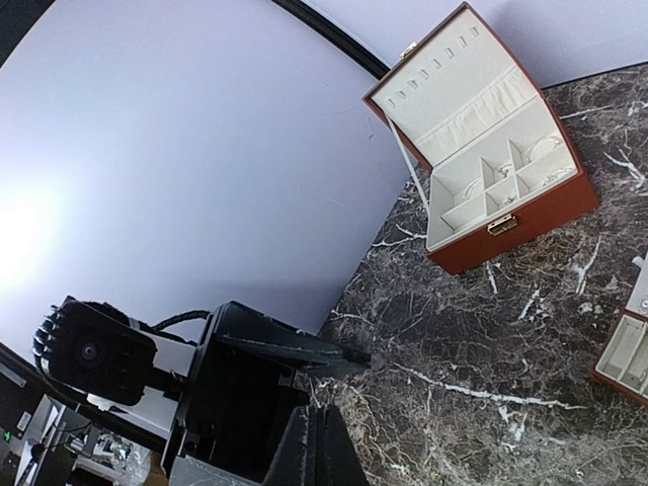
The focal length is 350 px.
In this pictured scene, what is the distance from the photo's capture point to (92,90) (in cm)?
56.4

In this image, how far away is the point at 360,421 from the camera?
44.4 centimetres

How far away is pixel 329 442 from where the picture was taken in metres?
0.071

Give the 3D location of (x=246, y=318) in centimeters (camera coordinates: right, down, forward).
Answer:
(-3.3, 3.6, 16.3)

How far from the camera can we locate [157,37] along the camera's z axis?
0.598m

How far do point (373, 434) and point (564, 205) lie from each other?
36.8cm

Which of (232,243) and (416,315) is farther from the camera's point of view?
(232,243)

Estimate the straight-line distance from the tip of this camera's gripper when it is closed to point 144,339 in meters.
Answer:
0.093

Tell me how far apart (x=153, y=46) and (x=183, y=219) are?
38.1 centimetres

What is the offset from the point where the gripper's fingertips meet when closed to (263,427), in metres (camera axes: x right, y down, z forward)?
(-0.028, 0.046, 0.073)

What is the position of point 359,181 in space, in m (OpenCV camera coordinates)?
(0.102, -0.140, 0.770)

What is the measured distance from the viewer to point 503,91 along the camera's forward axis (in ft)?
1.381

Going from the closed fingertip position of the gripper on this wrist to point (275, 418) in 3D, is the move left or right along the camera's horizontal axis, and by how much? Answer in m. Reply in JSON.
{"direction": "left", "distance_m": 0.021}

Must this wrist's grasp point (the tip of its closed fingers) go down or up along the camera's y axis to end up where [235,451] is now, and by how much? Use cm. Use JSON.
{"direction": "down", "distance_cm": 5.3}

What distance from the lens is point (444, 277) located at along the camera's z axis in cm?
47.6

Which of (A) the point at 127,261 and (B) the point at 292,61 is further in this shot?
(B) the point at 292,61

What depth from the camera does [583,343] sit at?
24.6 centimetres

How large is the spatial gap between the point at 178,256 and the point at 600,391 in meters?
0.690

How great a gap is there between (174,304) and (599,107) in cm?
81.3

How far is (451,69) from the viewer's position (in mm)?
442

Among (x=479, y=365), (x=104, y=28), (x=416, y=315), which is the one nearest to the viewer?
(x=479, y=365)

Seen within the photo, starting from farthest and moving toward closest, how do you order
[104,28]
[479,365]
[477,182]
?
[104,28]
[477,182]
[479,365]

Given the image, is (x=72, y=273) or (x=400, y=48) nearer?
(x=72, y=273)

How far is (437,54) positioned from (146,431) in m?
0.878

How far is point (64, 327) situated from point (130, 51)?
701 millimetres

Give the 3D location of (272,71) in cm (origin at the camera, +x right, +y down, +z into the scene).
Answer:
(-9.1, -37.4, 68.8)

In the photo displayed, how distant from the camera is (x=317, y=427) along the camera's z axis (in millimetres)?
80
